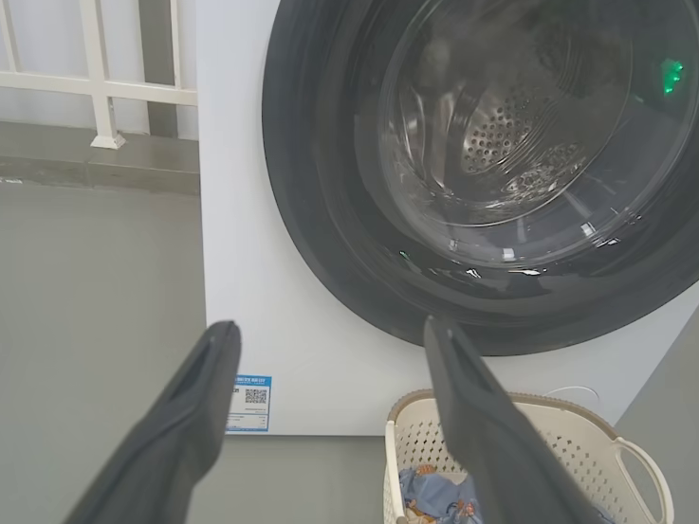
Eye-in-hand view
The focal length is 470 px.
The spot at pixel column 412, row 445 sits 0.588 m from the camera.
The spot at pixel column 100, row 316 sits 0.759 m from the camera.
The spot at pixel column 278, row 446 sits 0.613 m from the camera.
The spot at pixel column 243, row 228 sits 0.433 m from the camera.
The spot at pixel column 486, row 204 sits 0.494 m from the camera.
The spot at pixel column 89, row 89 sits 1.030 m from the camera.
